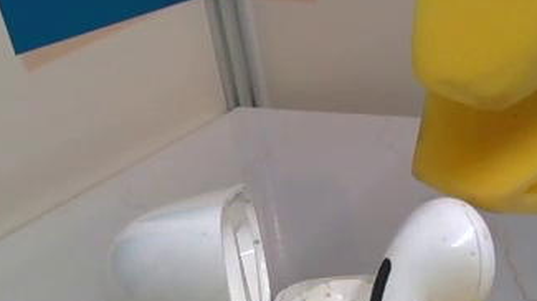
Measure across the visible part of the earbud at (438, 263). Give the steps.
Actual size ≈ 1.7 cm
Endpoints: (371, 299), (490, 237)
Size in pixels = √((490 − 371)² + (299 − 237)²) = 134 px
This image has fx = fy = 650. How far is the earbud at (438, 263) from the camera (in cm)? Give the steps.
Depth = focal length × actual size / size in pixels = 650 × 1.7 / 134 = 8.2 cm
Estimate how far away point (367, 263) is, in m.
0.430
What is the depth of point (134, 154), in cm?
69.1
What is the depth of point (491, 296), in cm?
38.1
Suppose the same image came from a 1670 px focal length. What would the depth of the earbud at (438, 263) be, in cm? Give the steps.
Depth = focal length × actual size / size in pixels = 1670 × 1.7 / 134 = 21.2 cm
